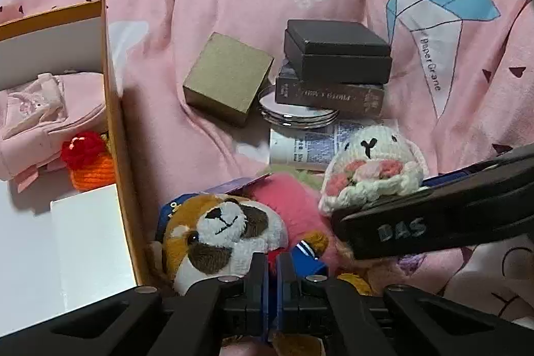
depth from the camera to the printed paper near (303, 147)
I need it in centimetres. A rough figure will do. 31
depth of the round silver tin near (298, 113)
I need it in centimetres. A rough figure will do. 30
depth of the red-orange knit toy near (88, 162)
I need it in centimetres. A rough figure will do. 26
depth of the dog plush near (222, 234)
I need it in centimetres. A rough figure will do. 18
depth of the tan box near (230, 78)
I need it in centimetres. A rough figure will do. 31
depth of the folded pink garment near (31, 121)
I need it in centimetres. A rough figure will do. 25
